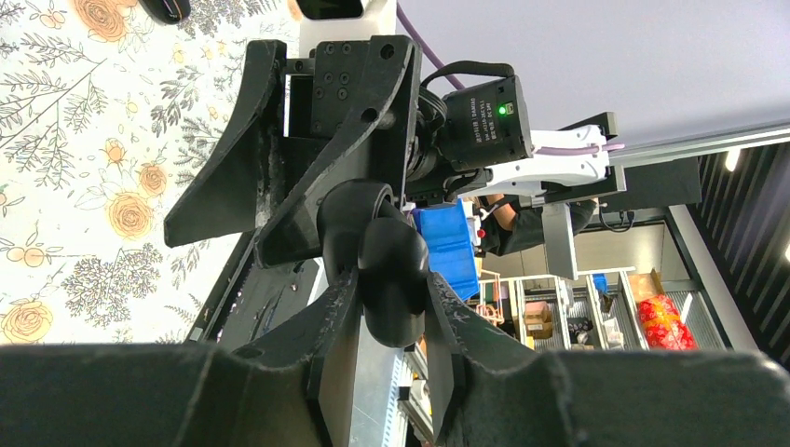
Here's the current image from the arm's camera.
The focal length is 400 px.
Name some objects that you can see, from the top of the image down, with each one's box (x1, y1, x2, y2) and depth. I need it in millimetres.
1. blue plastic bin: [414, 201, 480, 301]; 981 mm
2. metal storage rack: [501, 267, 648, 352]; 4043 mm
3. cardboard box: [628, 269, 664, 304]; 3912 mm
4. red patterned bag: [637, 295, 698, 350]; 3539 mm
5. cardboard box: [524, 302, 553, 339]; 4063 mm
6. metal storage rack: [382, 345, 433, 447]; 843 mm

